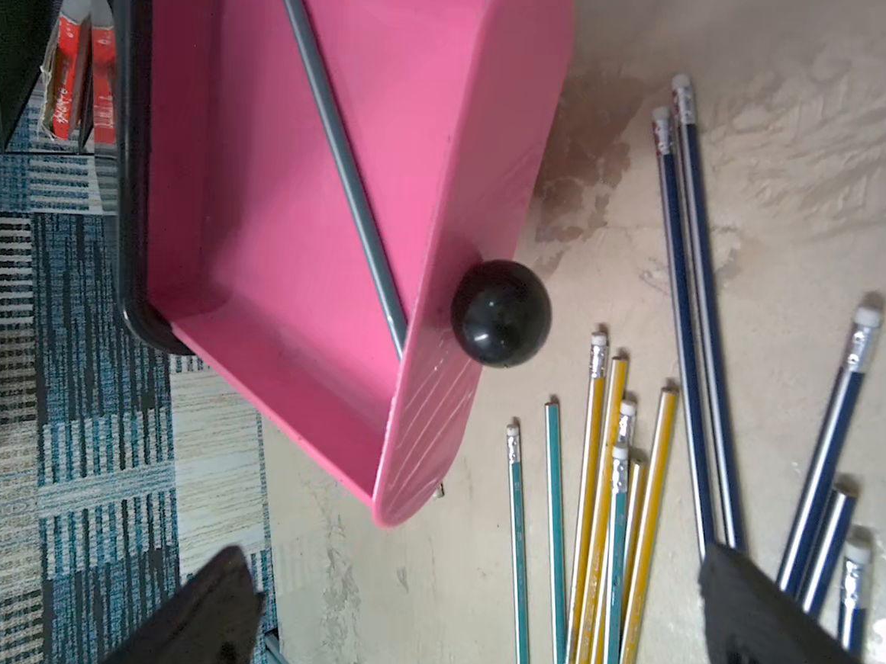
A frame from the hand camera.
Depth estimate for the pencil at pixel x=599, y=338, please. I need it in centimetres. The distance between the lens and the pencil at pixel x=599, y=338 is 25 cm.
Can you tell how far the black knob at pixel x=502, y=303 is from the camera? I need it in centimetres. The estimated depth of the black knob at pixel x=502, y=303 from the camera is 15 cm.
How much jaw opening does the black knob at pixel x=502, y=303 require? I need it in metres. Side to side, the width of the black knob at pixel x=502, y=303 is about 0.03 m.
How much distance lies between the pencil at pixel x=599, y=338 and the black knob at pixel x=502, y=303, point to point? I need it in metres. The pencil at pixel x=599, y=338 and the black knob at pixel x=502, y=303 sit about 0.12 m from each other.
